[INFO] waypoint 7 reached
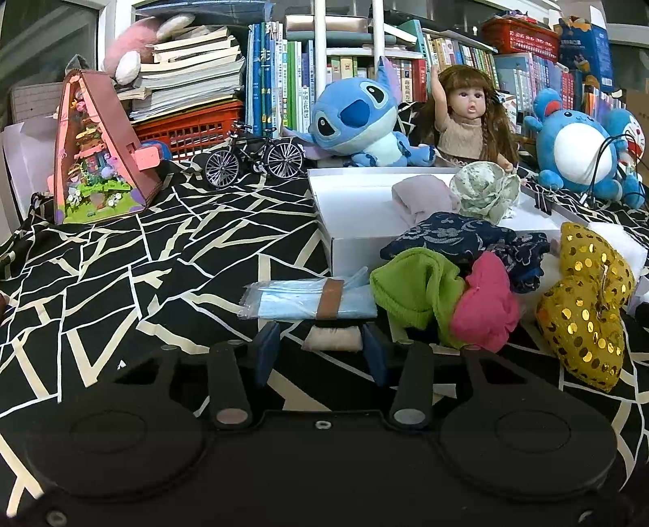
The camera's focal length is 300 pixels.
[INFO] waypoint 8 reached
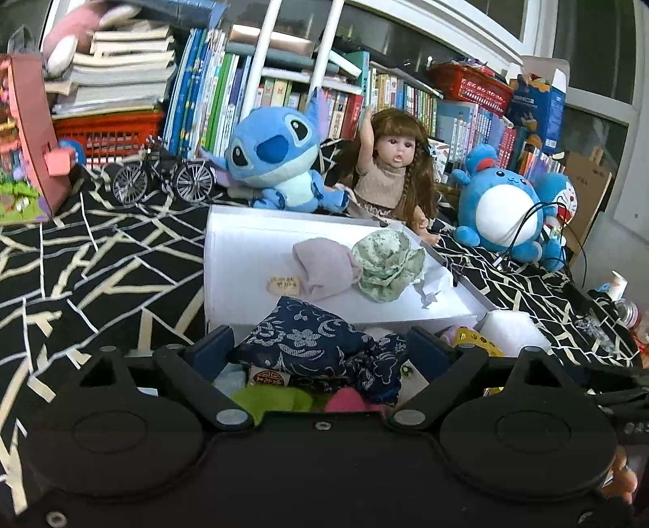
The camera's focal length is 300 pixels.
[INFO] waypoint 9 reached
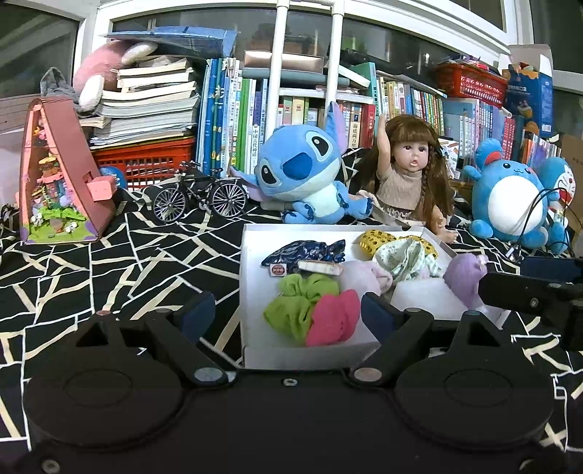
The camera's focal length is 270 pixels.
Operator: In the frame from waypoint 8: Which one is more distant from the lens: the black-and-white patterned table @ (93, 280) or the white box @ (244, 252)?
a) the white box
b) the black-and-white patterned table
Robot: a
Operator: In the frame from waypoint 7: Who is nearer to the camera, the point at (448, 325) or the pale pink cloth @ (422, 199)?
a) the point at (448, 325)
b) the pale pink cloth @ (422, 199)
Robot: a
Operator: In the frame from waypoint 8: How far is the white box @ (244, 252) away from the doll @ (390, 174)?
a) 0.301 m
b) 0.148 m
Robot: a
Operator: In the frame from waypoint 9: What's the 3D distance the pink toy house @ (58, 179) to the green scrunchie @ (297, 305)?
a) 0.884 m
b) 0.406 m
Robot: b
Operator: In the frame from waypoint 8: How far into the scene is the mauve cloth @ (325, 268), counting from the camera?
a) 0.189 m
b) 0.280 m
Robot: b
